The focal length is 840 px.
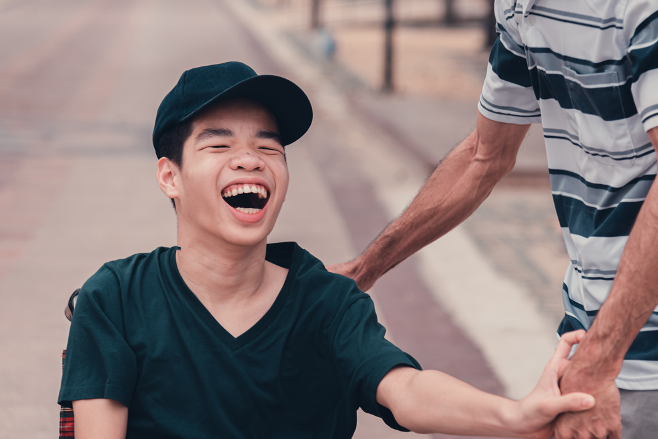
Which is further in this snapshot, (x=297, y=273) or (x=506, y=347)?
(x=506, y=347)

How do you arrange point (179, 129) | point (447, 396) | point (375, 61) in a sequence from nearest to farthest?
1. point (447, 396)
2. point (179, 129)
3. point (375, 61)

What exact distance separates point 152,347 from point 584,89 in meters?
1.23

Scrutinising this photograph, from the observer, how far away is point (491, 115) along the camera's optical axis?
104 inches

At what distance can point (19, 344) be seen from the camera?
16.4ft

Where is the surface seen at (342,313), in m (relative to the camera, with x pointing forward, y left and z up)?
(2.15, -0.03, -0.24)

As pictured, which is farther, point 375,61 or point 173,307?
point 375,61

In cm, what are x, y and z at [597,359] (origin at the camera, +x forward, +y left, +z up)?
(181, -58, -30)

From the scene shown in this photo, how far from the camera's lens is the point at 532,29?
215 cm

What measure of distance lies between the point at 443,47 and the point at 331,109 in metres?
8.49

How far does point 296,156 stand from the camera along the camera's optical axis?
1006 cm

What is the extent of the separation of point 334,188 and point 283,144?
639 centimetres

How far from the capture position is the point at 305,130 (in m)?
2.37

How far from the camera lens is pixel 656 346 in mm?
2078

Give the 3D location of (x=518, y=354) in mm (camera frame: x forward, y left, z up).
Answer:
(4895, -1101, -786)

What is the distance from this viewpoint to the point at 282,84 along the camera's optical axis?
7.02ft

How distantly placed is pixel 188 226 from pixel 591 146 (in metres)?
1.05

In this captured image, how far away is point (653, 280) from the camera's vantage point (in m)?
1.79

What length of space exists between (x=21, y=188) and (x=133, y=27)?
1688 centimetres

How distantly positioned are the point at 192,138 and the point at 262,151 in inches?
7.2

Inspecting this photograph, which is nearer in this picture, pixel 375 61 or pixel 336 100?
pixel 336 100

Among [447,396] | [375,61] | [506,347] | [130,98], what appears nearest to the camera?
[447,396]

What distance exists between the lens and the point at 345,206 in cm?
804
